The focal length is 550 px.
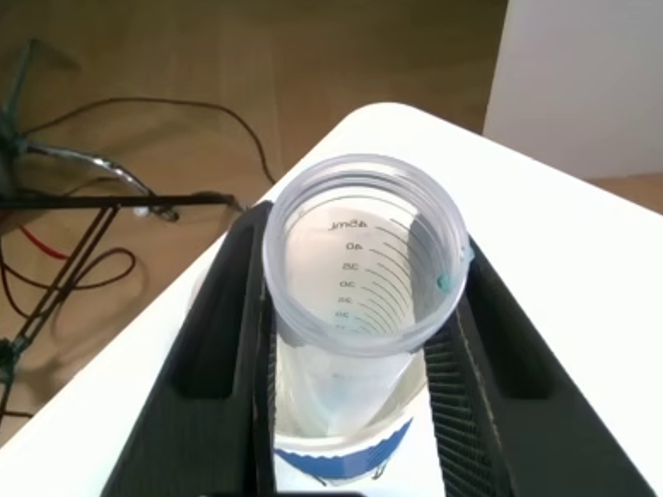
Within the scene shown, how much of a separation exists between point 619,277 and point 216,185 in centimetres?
115.2

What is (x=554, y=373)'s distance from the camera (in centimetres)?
8.4

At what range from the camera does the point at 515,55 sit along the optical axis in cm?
91.8

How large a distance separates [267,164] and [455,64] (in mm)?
575

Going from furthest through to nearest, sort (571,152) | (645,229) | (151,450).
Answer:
(571,152) > (645,229) > (151,450)

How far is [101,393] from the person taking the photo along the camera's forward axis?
0.800 feet

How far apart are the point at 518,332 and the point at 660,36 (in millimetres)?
1004

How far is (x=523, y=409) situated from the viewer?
79mm

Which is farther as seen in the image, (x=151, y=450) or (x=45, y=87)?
(x=45, y=87)

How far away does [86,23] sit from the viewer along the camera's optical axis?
176.9 cm

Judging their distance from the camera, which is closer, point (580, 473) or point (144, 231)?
point (580, 473)

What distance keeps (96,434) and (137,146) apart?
1.31 m

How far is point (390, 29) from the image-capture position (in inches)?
62.32

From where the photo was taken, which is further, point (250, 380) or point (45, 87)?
point (45, 87)

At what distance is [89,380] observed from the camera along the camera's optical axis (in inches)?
9.74

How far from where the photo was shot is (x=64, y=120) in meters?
1.51

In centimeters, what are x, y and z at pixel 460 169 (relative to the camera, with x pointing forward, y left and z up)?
(29.9, -6.8, 4.2)

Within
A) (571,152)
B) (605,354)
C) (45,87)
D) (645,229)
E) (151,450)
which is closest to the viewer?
(151,450)

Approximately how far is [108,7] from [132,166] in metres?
0.77

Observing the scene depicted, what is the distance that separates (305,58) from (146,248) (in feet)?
2.35

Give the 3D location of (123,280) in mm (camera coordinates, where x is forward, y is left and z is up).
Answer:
(1175, 454, -71)

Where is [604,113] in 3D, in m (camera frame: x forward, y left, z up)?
(1.027, -0.488, 0.243)

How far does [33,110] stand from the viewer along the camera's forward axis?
155.1 cm
